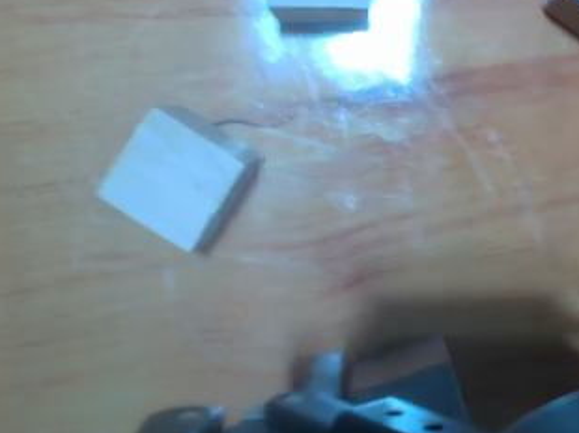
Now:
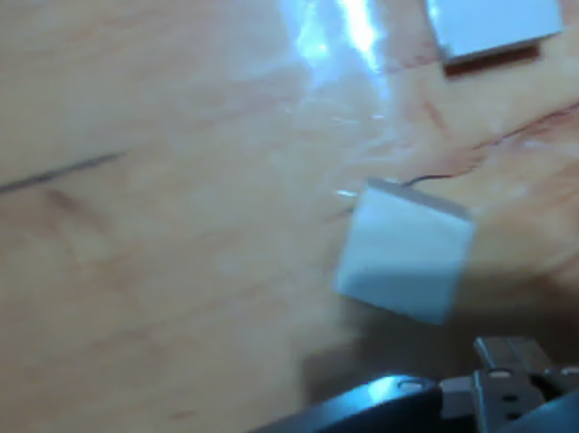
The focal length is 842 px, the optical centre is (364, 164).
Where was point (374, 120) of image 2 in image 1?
[200, 56]
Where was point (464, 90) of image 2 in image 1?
[292, 48]
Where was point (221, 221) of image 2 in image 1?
[36, 114]
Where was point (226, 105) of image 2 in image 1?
[68, 8]
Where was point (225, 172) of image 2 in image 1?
[51, 70]
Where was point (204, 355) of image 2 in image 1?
out of view
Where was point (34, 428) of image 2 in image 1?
out of view
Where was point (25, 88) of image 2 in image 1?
out of view
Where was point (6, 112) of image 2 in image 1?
out of view
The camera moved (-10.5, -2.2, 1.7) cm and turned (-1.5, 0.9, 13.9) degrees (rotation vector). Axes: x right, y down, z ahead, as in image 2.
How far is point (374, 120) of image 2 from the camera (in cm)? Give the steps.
Match in image 1: (200, 56)
Lens distortion: small
Without the rotation = (200, 56) rotated by (1.5, -0.9, -13.9) degrees = (162, 78)
Disparity in x = 162 - 374 = -212 px
Pixels from centre = 162 - 364 = -202 px
Depth = (focal length * move right - pixels from centre * move ahead) / disparity = (842 * (-10.5) - (-202) * 1.7) / (-212) = (-8841 - (-343.4)) / (-212) = -8497.6 / (-212) = 40.1 cm
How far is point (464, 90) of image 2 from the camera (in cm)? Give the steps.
Match in image 1: (292, 48)
Lens distortion: small
Without the rotation = (292, 48) rotated by (1.5, -0.9, -13.9) degrees = (250, 48)
Disparity in x = 250 - 464 = -214 px
Pixels from centre = 250 - 364 = -114 px
Depth = (focal length * move right - pixels from centre * move ahead) / disparity = (842 * (-10.5) - (-114) * 1.7) / (-214) = (-8841 - (-193.8)) / (-214) = -8647.2 / (-214) = 40.4 cm
